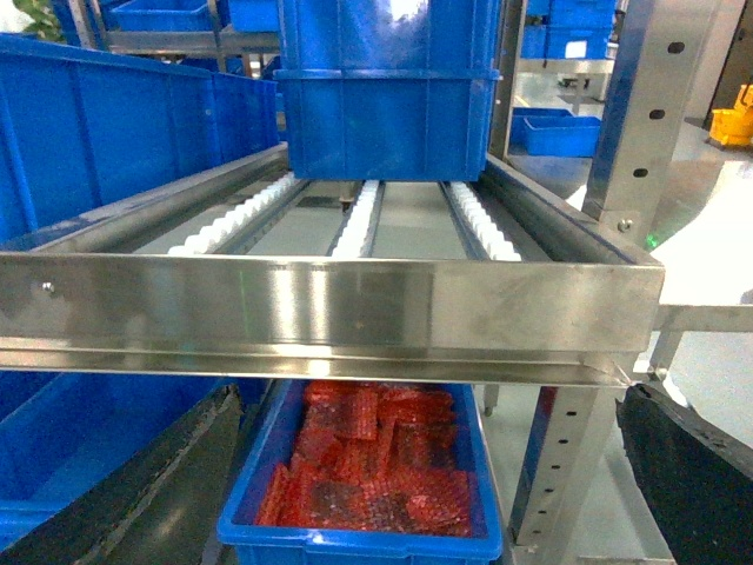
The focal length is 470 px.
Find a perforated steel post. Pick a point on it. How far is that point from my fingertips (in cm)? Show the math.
Where the fingertips would meet: pixel (425, 400), depth ~ 10.1 cm
Perforated steel post: pixel (634, 118), depth ~ 39.2 cm
Ahead = object depth - fingertip depth = 39.2 - 10.1 = 29.1 cm
Right of the fingertips ~ 20.0 cm
Down from the fingertips ~ -16.9 cm
Distance = sqrt(ahead**2 + right**2 + down**2) = sqrt(29.1**2 + 20.0**2 + (-16.9)**2) = 39.1 cm
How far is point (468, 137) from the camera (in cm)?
75.3
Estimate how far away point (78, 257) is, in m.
0.33
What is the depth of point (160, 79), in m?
0.63
